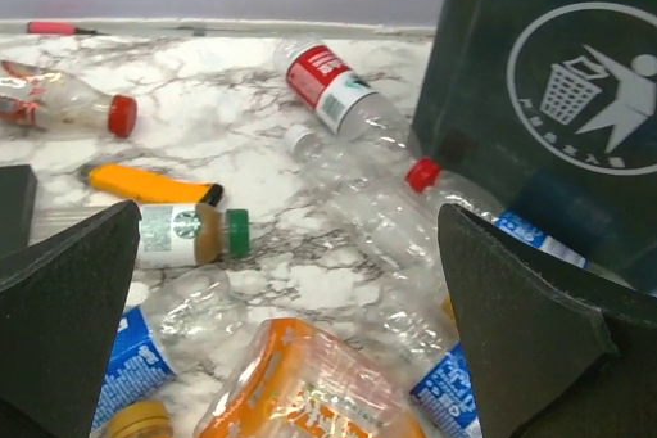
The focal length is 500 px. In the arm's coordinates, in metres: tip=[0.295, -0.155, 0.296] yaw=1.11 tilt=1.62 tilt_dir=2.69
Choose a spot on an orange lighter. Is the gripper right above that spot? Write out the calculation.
Orange lighter: pixel (146, 183)
Spot straight below the gripper: (259, 423)
Gap right in the image ≈ -0.117 m
Gap up in the image ≈ 0.207 m
Image right, in the arm's axes = (cos(yaw), sin(yaw)) = (cos(1.11), sin(1.11)) = (0.445, 0.896)
Image up, in the arm's axes = (-sin(yaw), cos(yaw)) = (-0.896, 0.445)
Move = gap right × image right + gap up × image up = -0.117 × (0.445, 0.896) + 0.207 × (-0.896, 0.445) = (-0.238, -0.013) m
Goal = tip + move = (0.295, -0.155) + (-0.238, -0.013) = (0.057, -0.168) m
Length of the move = √((-0.238)² + (-0.013)²) = 0.238 m
Lined up (within 0.02 m)? 0.238 ≥ 0.02, so no
